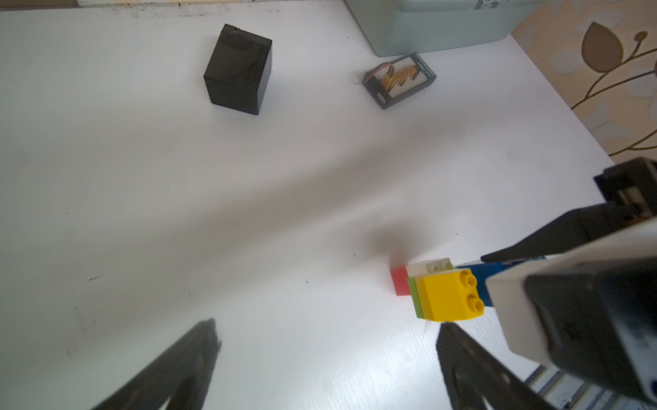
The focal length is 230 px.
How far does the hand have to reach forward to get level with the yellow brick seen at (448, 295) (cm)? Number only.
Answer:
6
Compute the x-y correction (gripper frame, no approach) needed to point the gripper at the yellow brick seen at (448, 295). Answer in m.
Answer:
0.09 to the right and 0.05 down
